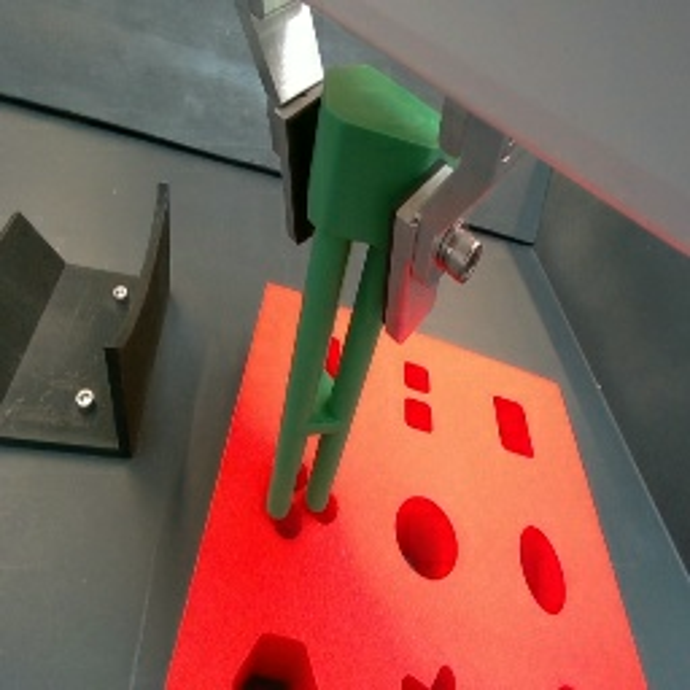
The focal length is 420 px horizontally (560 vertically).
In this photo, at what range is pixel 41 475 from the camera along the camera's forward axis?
239mm

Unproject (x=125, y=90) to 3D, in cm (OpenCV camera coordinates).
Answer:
(-22.1, -19.9, 43.4)

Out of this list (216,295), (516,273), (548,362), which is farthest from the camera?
(516,273)

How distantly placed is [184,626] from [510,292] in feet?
1.357

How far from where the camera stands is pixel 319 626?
18.8cm

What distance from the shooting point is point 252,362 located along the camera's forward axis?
25.7cm

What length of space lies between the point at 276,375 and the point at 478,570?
14.0 cm

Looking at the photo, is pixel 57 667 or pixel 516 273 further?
pixel 516 273

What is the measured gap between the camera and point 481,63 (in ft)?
0.217

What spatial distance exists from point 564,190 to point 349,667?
49.6 cm

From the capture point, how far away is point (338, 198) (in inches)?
4.65

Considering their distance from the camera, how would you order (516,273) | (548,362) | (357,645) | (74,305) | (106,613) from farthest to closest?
(516,273) > (548,362) > (74,305) > (106,613) > (357,645)

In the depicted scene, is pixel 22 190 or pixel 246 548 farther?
pixel 22 190

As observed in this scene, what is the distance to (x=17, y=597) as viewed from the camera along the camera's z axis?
0.678 feet

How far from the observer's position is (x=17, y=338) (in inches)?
10.58

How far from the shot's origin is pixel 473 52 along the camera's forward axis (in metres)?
0.066

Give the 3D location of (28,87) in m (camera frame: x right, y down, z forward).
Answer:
(-0.309, -0.193, 0.417)

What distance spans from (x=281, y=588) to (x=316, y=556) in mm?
21

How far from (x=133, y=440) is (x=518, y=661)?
0.232 metres

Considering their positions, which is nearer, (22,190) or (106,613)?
(106,613)

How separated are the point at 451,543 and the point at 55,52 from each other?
1.641 feet

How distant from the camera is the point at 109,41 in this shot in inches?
16.98

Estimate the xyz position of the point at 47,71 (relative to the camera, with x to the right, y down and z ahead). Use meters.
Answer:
(-0.292, -0.207, 0.420)
